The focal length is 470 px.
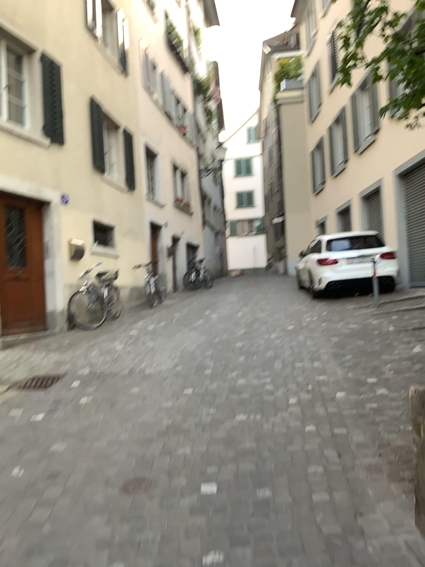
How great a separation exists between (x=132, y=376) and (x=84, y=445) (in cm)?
159

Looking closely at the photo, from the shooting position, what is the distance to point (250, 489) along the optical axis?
2520mm

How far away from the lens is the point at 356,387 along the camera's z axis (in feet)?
13.0

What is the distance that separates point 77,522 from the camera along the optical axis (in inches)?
92.9

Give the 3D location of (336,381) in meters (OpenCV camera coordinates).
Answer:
(1.09, 0.87, 4.18)

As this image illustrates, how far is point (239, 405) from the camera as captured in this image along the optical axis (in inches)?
150

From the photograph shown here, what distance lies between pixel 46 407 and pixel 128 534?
2125 millimetres

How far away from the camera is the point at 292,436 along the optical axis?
313 centimetres

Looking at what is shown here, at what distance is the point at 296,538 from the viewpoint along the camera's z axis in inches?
82.0

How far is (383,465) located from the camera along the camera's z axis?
2.64m

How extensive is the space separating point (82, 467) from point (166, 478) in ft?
1.97

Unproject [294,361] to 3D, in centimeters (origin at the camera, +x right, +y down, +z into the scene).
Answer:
(85, 83, 495)

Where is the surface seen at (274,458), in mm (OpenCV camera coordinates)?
(367, 1059, 2840)

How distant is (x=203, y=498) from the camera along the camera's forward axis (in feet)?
8.11

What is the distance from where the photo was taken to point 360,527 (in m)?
2.12

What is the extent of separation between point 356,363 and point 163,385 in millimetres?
1883
